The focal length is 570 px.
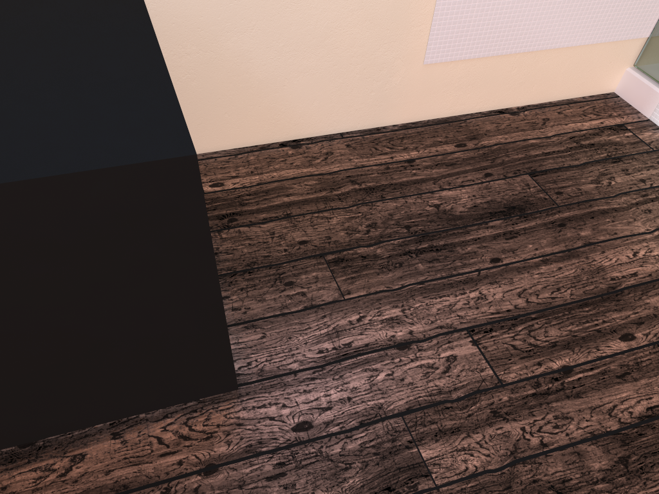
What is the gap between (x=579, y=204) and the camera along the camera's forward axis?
82.2 inches

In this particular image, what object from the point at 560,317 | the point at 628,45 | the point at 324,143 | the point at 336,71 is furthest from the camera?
the point at 628,45

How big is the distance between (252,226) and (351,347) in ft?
1.90

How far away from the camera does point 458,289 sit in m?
1.78

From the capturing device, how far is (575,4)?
2.22 metres

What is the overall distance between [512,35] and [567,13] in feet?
0.78

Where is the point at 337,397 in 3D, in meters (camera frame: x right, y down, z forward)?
(0.02, 0.34, 1.51)

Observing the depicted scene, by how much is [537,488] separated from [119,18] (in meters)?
1.41

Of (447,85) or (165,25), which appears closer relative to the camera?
(165,25)

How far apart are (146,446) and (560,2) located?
214cm

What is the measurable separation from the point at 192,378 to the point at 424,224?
98 cm

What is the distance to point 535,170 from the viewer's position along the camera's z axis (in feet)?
7.29

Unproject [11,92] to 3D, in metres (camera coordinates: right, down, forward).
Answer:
(-0.53, -0.30, 0.95)

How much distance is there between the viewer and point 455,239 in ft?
6.33

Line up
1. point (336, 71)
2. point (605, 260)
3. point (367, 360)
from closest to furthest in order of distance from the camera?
point (367, 360) < point (605, 260) < point (336, 71)

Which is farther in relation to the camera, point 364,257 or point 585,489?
point 364,257

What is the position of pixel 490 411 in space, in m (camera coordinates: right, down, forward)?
(0.42, 0.37, 1.50)

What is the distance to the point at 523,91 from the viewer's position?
249 centimetres

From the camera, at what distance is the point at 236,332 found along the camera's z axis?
1629mm

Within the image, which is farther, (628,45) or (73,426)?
(628,45)

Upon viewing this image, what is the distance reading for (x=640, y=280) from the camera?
72.4 inches

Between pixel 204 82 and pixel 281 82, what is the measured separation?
279mm

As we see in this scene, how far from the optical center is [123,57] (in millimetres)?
1051
